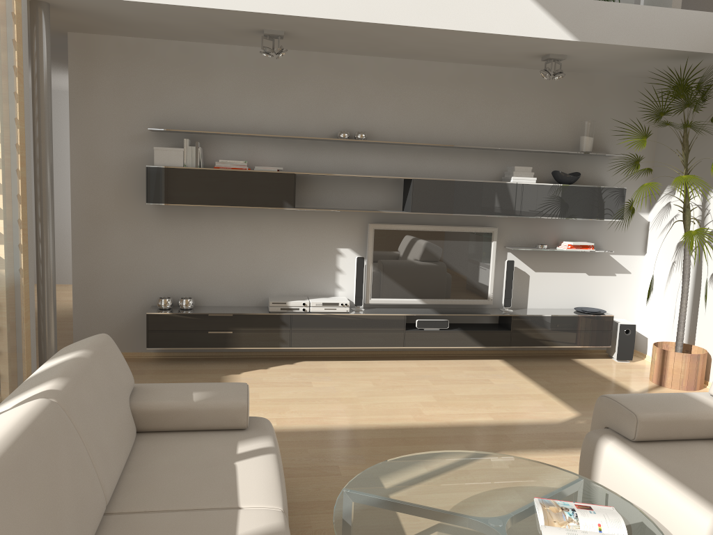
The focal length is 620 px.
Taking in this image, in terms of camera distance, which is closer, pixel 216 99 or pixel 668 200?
pixel 216 99

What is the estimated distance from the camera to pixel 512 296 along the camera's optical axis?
5955 millimetres

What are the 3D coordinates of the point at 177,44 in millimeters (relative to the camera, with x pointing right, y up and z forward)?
(-1490, 1855, 5131)

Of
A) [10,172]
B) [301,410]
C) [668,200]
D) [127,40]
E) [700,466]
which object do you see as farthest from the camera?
[668,200]

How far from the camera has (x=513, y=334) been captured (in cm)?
568

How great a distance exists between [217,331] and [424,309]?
1877 mm

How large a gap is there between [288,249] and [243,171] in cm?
83

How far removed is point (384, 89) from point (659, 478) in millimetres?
3935

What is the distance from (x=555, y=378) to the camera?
17.4 ft

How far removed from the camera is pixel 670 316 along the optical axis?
5747 mm

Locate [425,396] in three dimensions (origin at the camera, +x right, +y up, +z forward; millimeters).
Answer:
(528, -984, 4705)

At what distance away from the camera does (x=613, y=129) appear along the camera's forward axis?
232 inches

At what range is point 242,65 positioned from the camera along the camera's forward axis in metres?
5.24

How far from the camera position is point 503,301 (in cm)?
581

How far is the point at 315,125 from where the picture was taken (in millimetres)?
5413

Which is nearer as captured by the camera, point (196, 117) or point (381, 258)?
point (196, 117)

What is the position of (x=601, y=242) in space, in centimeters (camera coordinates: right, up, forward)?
(240, 24, 604)

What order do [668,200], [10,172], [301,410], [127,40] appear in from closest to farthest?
[10,172] → [301,410] → [127,40] → [668,200]

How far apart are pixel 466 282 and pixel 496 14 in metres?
2.36

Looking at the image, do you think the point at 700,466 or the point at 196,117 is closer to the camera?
the point at 700,466

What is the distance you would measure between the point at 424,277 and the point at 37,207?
3206 millimetres

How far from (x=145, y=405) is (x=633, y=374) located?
174 inches

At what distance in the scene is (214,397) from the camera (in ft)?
9.36
